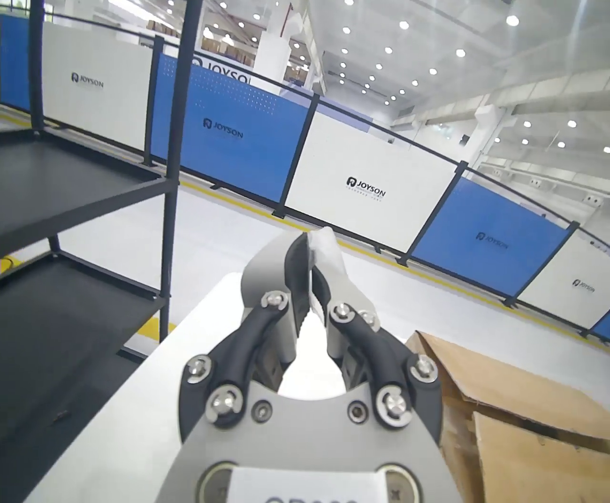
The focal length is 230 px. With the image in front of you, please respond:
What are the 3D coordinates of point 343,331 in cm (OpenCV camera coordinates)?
(1.2, 2.9, 8.2)

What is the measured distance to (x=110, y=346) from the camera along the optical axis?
478 mm

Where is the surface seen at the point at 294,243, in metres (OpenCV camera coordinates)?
(-0.008, -0.004, 0.112)

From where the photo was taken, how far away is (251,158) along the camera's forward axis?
7.338 feet

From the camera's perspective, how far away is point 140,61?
6.177ft

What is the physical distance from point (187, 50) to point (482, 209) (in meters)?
2.665

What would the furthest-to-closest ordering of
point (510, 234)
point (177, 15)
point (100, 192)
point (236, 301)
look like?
point (177, 15)
point (510, 234)
point (236, 301)
point (100, 192)

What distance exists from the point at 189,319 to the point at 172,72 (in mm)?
2501

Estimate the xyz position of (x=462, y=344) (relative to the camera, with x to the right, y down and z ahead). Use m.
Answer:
(1.153, 0.711, 1.689)

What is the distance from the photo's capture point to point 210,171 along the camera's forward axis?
2.348 meters

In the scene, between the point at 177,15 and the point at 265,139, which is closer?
the point at 265,139

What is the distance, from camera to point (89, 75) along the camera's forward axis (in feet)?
6.508

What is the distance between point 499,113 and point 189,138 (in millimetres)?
5088

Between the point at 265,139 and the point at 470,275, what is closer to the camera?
the point at 265,139

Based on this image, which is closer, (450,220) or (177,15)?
(450,220)

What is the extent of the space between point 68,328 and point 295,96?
223.6 cm

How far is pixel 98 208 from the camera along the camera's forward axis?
12.08 inches

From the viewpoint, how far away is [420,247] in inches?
97.79

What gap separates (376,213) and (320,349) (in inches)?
83.77

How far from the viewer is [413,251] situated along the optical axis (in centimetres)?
251.3

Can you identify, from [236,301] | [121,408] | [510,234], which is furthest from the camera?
[510,234]

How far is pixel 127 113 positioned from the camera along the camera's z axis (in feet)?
6.890

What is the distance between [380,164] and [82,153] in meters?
2.138
